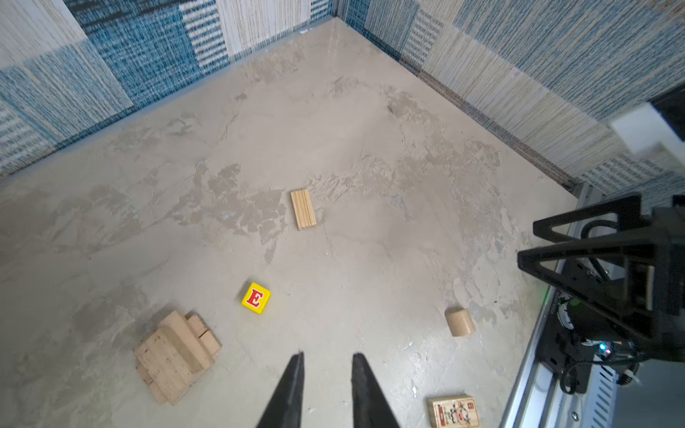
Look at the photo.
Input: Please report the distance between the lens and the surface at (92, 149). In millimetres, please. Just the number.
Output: 386
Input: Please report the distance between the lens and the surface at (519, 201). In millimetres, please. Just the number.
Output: 482
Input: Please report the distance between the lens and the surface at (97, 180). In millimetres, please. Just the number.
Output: 367
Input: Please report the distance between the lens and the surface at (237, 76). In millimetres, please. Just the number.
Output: 500
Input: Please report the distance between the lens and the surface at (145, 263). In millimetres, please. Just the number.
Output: 330
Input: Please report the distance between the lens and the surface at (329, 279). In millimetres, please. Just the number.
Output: 360
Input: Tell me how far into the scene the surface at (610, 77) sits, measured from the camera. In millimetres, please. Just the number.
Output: 426
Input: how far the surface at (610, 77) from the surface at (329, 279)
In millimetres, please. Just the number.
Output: 596
